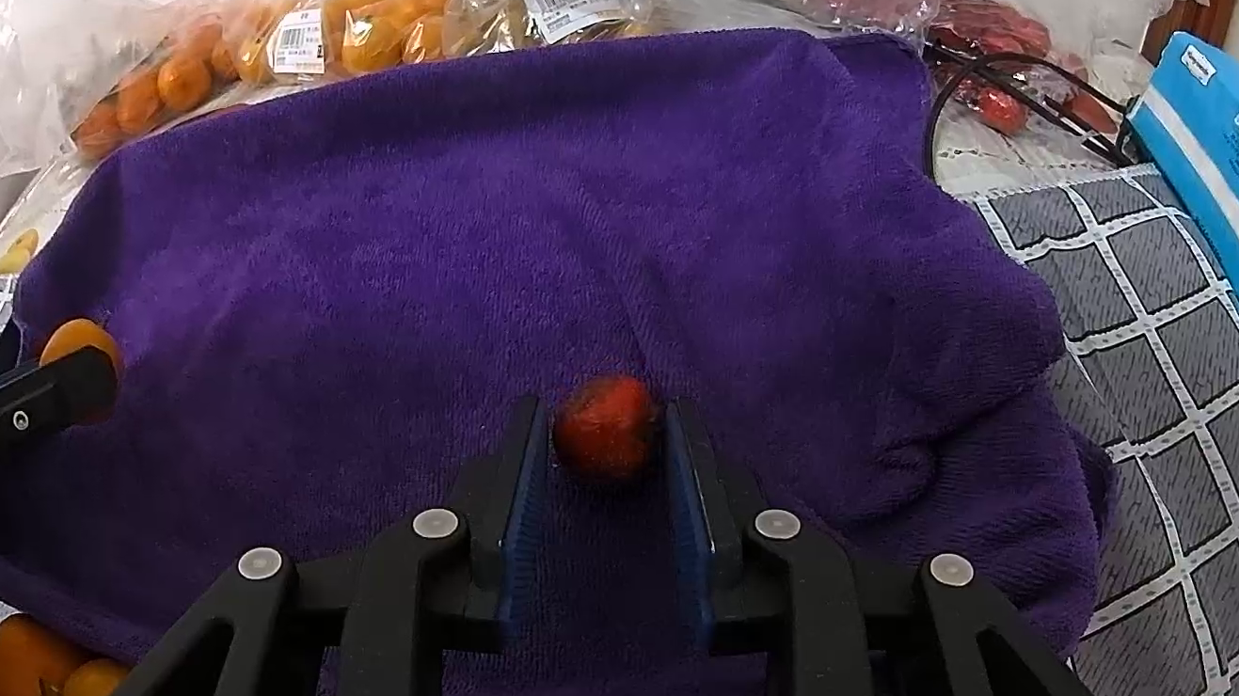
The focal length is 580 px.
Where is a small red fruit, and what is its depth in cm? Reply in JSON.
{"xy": [607, 422], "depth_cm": 10.9}
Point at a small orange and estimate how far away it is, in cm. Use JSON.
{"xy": [183, 83], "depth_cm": 29.7}
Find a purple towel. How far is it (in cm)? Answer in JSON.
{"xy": [330, 282], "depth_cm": 17.6}
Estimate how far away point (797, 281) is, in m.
0.16
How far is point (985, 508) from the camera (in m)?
0.09
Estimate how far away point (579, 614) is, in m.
0.10
